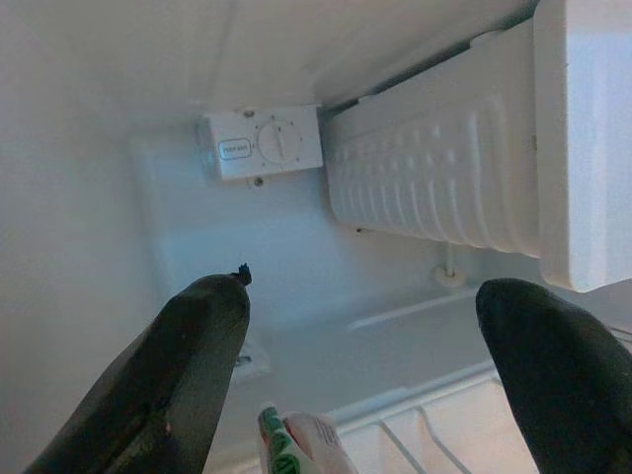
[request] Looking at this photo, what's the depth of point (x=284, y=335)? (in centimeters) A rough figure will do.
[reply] 36 cm.
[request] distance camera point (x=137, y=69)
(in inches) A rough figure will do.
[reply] 7 in.
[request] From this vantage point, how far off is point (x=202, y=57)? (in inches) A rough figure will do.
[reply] 7 in.
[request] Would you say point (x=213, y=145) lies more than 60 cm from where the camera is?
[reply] No.
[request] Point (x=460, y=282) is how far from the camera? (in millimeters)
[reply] 415 mm.
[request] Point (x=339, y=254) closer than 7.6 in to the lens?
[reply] No.
